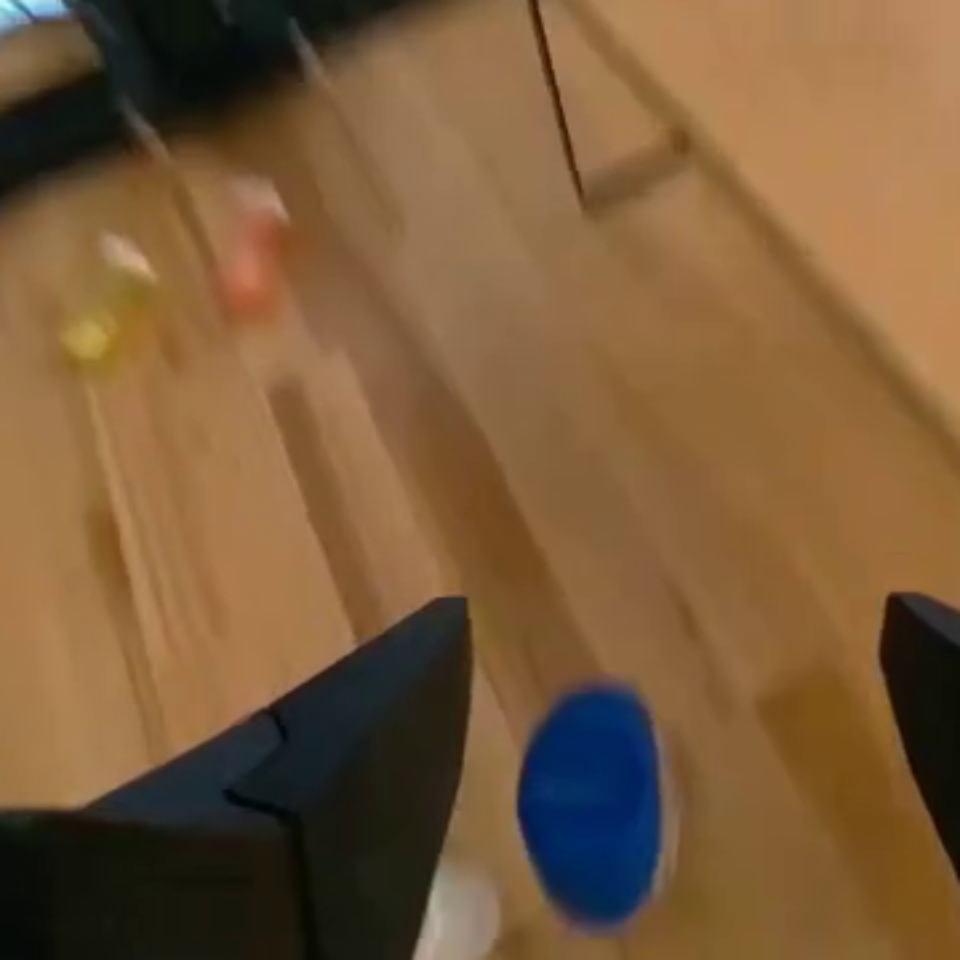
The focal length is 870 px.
Operator: I need to know whether the bottle near (593,798) is less than 0.3 meters from the hand's fingertips.
Robot: Yes.
